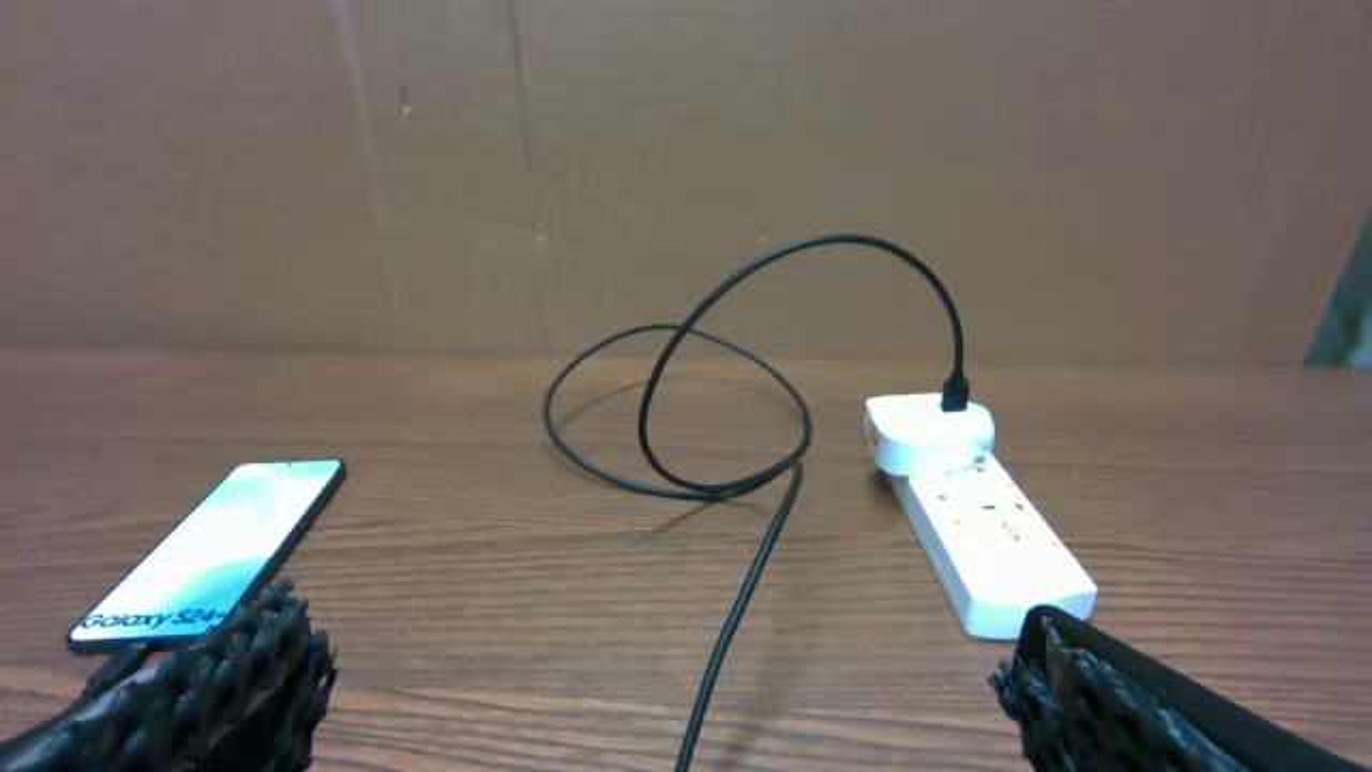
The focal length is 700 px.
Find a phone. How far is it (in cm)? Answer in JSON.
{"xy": [221, 554], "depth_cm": 38.4}
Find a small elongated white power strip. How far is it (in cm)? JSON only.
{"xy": [1008, 569], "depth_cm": 33.5}
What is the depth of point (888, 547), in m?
0.390
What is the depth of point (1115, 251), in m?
0.568
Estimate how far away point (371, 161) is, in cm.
59.2
